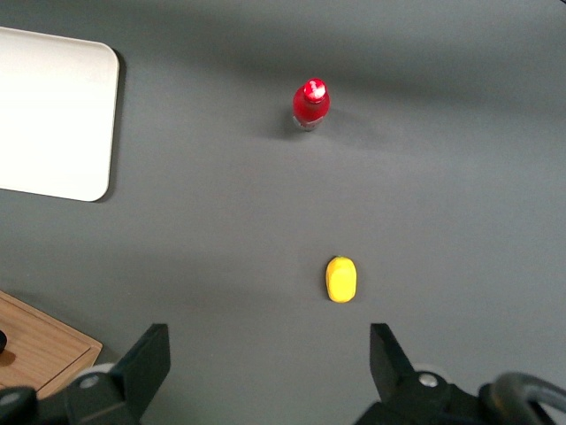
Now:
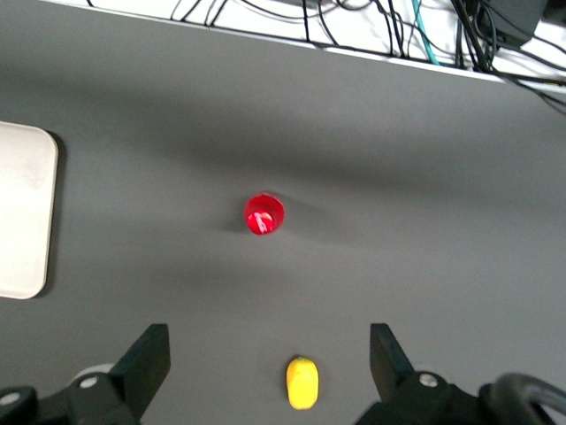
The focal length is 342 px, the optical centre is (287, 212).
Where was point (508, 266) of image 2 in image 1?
[534, 171]
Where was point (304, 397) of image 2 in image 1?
[343, 292]
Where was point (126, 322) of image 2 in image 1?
[180, 225]
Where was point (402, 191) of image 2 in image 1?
[433, 99]
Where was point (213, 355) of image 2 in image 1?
[258, 255]
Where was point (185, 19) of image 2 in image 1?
out of view
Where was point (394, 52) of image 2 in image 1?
out of view
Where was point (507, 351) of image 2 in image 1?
[533, 253]
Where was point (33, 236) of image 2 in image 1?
[97, 145]
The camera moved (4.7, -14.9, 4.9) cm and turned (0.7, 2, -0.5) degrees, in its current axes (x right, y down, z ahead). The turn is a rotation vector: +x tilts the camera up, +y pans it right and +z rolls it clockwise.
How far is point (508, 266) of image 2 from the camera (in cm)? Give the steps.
In image 1: (534, 171)
Lens distortion: small
Without the rotation = (534, 171) rotated by (-0.7, -2, 0.5) degrees = (516, 178)
Shift in y = 178 − 266 = -88 px
Pixels from centre = 178 − 212 = -34 px
Depth = (focal length × move down − pixels from centre × move ahead) / shift = (342 × (-14.9) − (-34) × 4.9) / (-88) = (-5095.8 − (-166.6)) / (-88) = -4929.2 / (-88) = 56.0 cm
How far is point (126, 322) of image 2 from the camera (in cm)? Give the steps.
In image 1: (180, 225)
Lens distortion: small
Without the rotation = (180, 225) rotated by (-0.7, -2, 0.5) degrees = (167, 228)
Shift in y = 228 − 322 = -94 px
Pixels from centre = 228 − 212 = 16 px
Depth = (focal length × move down − pixels from centre × move ahead) / shift = (342 × (-14.9) − 16 × 4.9) / (-94) = (-5095.8 − 78.4) / (-94) = -5174.2 / (-94) = 55.0 cm
